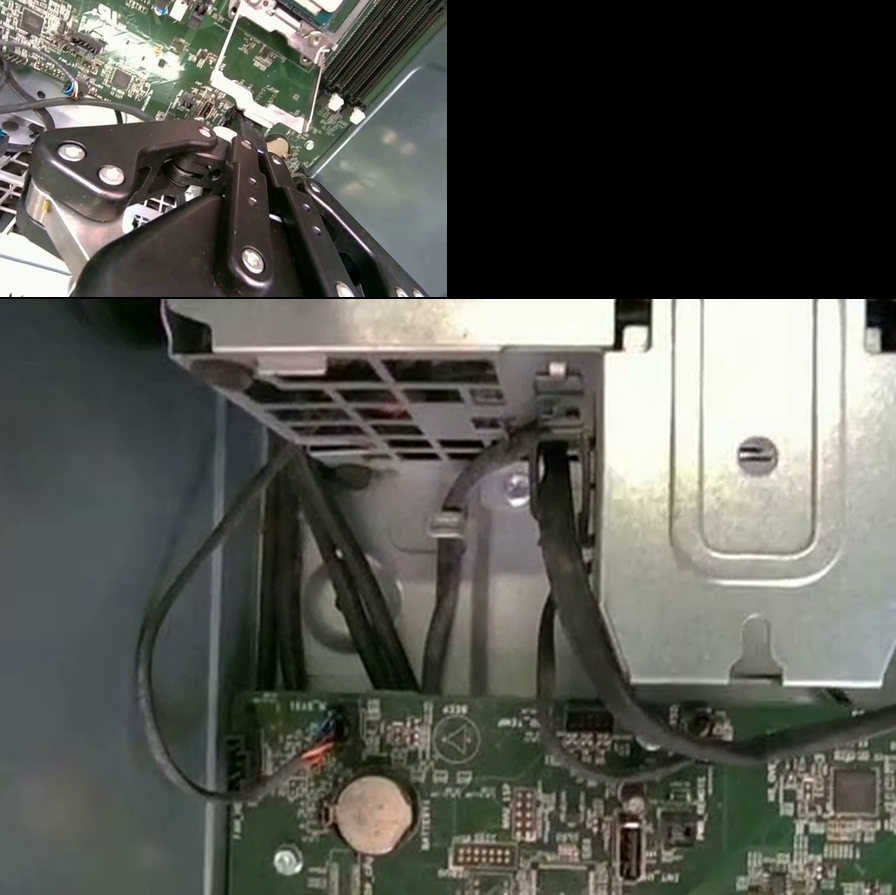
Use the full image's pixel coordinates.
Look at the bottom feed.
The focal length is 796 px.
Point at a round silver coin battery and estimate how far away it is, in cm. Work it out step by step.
Location: (375, 817)
Edges: (345, 841), (401, 787)
Span in the image = √((401 - 345)² + (841 - 787)²) = 78 px
Real span ≈ 2.0 cm
Depth = focal length × real span / span in the image = 796 × 2.0 / 78 = 20.4 cm
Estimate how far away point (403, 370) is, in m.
0.14
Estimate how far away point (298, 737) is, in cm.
21.1
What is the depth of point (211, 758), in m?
0.20
